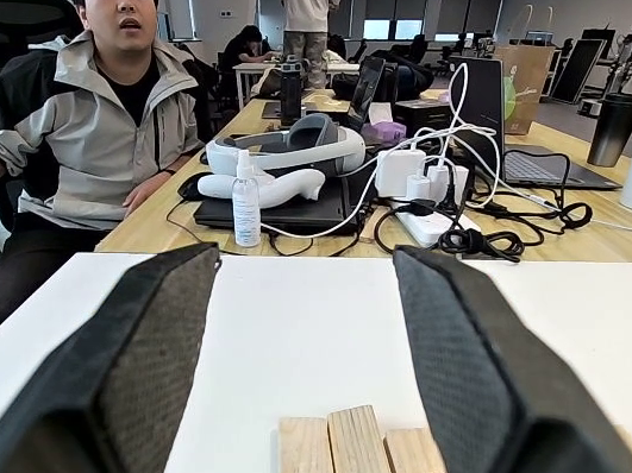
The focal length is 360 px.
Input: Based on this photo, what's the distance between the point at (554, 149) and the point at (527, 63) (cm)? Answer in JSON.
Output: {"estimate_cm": 28.5}
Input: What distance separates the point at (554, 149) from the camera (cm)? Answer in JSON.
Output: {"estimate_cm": 103.0}
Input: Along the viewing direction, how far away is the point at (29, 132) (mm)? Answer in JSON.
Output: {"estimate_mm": 798}
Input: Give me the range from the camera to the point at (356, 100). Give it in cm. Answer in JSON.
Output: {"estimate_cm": 98.9}
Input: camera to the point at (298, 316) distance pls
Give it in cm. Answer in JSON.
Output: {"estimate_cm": 39.6}
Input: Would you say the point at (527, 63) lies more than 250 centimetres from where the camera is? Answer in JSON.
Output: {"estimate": false}
